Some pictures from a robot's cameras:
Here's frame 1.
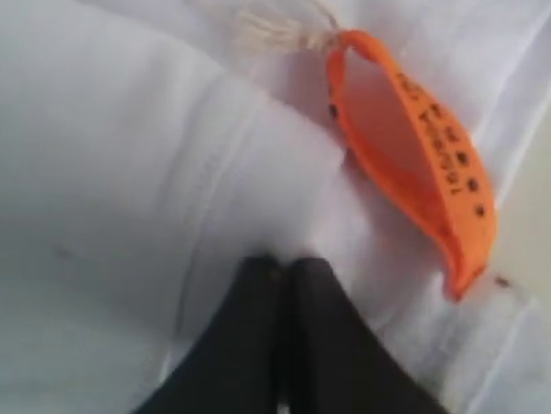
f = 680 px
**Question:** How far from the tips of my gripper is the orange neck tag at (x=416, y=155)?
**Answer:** About 3.6 cm from the orange neck tag at (x=416, y=155).

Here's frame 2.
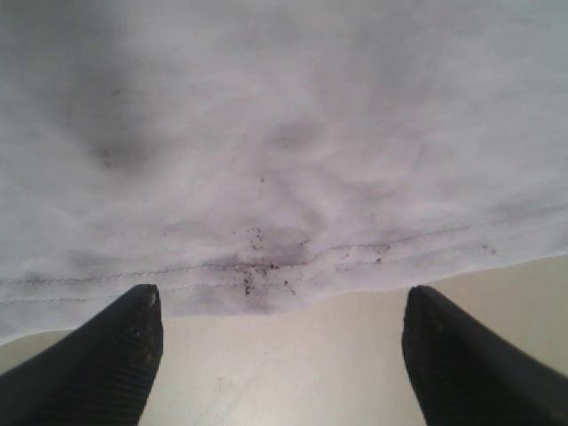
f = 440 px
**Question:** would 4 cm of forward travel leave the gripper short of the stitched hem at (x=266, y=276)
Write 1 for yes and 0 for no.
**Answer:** 1

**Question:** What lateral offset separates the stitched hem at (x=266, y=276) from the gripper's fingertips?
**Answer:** 0.8 cm left or so.

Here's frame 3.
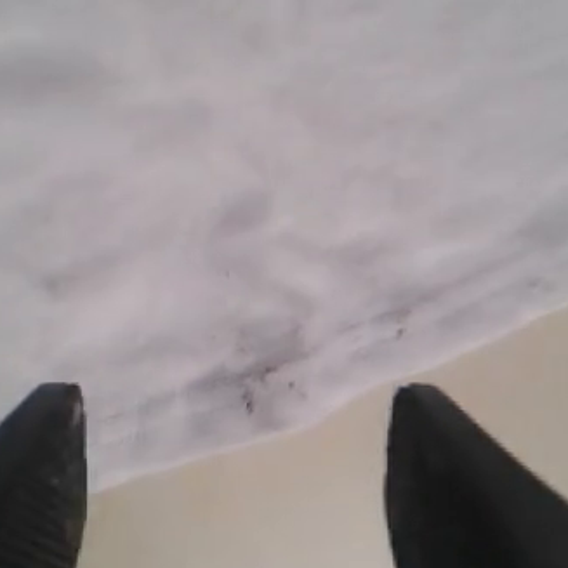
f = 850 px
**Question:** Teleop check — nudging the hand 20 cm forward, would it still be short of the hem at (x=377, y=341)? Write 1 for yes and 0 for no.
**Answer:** 0

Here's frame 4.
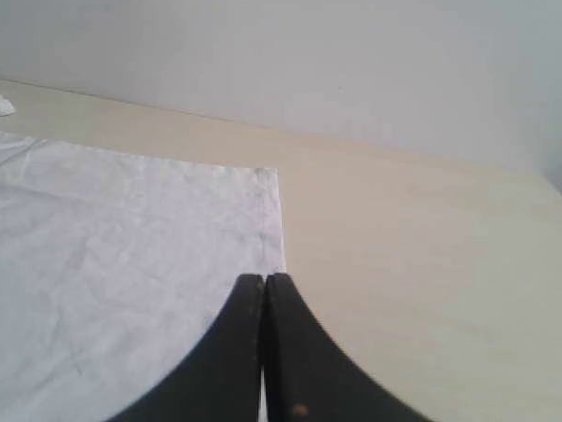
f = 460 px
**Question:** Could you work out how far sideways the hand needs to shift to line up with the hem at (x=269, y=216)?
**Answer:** 0.9 cm right, roughly.

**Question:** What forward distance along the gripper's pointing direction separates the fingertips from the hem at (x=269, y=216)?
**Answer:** Looks like 32.2 cm.

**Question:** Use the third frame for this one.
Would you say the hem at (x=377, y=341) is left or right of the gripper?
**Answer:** From what I can see, right.

